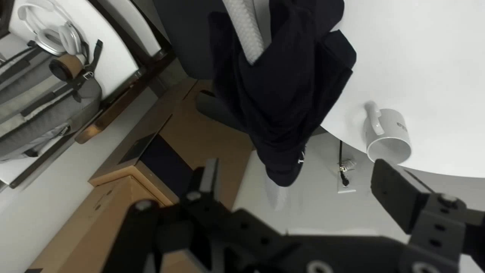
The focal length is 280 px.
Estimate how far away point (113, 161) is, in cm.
121.5
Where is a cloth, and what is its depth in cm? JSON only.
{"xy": [284, 87], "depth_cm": 26.8}
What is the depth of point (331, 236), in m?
0.098
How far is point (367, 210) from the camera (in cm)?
102.1
